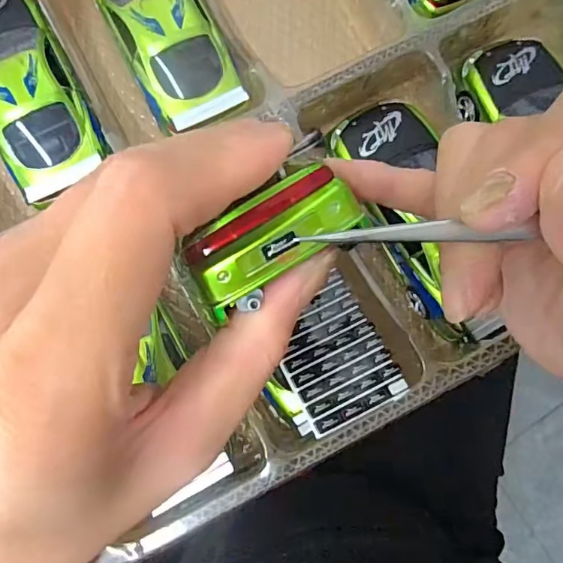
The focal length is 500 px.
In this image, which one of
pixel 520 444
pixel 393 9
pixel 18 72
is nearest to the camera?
pixel 18 72

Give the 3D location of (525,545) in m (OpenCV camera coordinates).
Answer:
(0.478, 0.517, 1.004)

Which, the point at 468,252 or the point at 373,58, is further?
the point at 373,58

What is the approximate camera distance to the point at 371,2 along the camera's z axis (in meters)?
0.30

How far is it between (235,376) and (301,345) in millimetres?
100

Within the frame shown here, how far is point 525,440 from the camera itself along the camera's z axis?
102.3cm

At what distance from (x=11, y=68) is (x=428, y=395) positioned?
0.834 feet

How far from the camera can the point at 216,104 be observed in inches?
9.98

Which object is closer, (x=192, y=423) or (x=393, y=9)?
(x=192, y=423)

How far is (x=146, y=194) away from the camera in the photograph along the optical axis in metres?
0.09

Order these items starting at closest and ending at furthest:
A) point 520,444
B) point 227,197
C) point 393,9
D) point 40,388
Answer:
point 40,388, point 227,197, point 393,9, point 520,444

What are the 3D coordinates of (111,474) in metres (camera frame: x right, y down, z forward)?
(-0.035, 0.039, 0.101)

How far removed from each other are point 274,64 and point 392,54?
78 millimetres

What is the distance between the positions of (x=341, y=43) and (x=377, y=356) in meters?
0.19

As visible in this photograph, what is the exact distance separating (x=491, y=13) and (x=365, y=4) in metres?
0.08

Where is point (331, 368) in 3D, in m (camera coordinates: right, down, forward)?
(0.021, 0.037, 0.216)

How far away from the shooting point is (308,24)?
0.30m

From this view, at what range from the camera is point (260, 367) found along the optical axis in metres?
0.12

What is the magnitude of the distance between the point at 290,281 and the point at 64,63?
0.21m

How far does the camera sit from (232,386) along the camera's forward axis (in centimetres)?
12.2

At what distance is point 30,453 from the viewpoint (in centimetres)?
7.9

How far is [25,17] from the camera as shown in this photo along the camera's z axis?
259 millimetres

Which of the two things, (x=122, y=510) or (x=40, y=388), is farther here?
(x=122, y=510)
